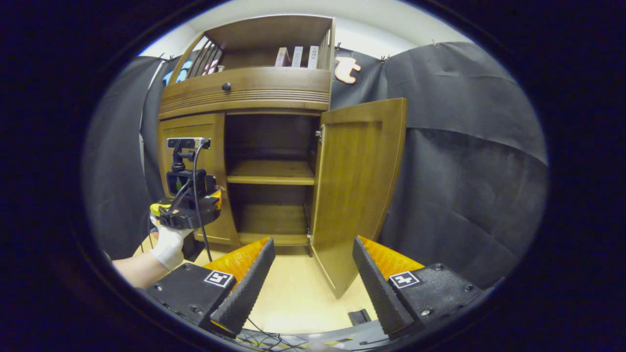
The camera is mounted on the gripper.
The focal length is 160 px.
<question>Let me know whether the spot at pixel [346, 200] is farther from the camera than 20in.</question>
<answer>No.</answer>
<question>Depth estimate for the spot at pixel [374, 251], please. Measure in inches.</question>
<answer>About 4.4in.</answer>
<question>What's the camera depth reading for the spot at pixel [262, 113] (inches)?</question>
<answer>About 14.3in.</answer>
<question>Please tell me whether the spot at pixel [296, 78] or the spot at pixel [404, 210] is farther from the camera.</question>
<answer>The spot at pixel [404, 210].</answer>
<question>The spot at pixel [392, 114] to the spot at pixel [262, 113], how far (inches)?</question>
<answer>About 12.8in.</answer>
<question>Is it the spot at pixel [301, 75] or the spot at pixel [392, 114] that's closer to the camera?</question>
<answer>The spot at pixel [392, 114].</answer>
